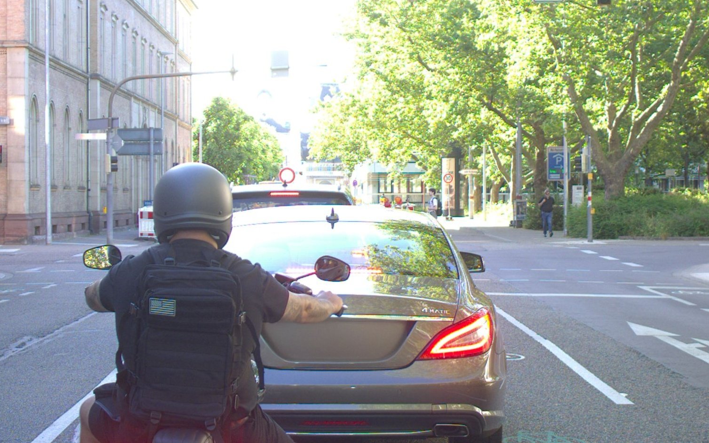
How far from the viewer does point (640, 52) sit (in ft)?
180

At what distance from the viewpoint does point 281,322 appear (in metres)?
5.11

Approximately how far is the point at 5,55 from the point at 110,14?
1277 cm

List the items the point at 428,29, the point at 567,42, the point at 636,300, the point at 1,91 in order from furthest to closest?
the point at 428,29 → the point at 567,42 → the point at 1,91 → the point at 636,300

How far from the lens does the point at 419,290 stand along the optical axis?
814 centimetres

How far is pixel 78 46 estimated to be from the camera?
55.1m

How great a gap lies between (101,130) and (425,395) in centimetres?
5346

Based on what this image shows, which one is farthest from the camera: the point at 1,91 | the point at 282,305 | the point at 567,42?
the point at 567,42

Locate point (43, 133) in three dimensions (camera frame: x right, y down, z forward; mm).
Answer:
(-9361, -2621, 48582)

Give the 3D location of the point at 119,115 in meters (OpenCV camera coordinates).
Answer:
(-9.14, -4.10, 62.83)

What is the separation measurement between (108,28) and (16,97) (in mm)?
12835

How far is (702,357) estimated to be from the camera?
1549 centimetres

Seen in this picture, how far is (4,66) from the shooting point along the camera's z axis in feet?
158

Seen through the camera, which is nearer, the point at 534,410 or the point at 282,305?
the point at 282,305

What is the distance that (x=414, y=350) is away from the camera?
7.89 meters

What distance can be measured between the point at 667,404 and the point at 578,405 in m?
0.76

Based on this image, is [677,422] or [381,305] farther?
[677,422]

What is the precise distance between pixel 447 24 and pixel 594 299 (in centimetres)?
4822

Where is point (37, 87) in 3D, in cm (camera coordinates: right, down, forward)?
(-948, -399, 4820)

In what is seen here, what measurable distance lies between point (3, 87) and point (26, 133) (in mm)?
1547

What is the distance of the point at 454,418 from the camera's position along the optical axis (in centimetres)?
789

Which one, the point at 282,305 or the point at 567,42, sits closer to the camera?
the point at 282,305

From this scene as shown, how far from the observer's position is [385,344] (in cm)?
803
